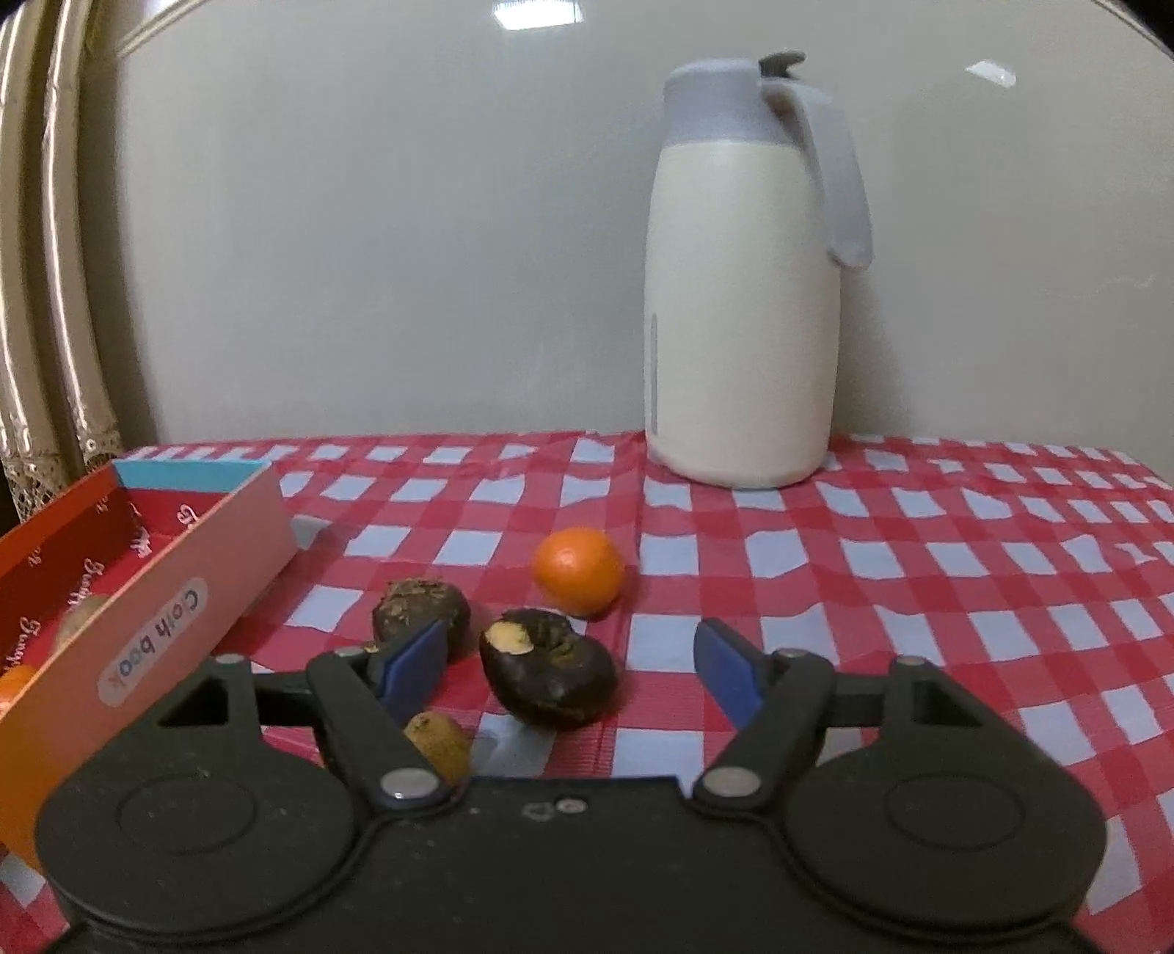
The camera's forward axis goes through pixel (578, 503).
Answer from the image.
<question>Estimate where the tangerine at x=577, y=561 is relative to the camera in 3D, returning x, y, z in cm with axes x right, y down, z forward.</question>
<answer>(0.2, 2.6, 22.0)</answer>
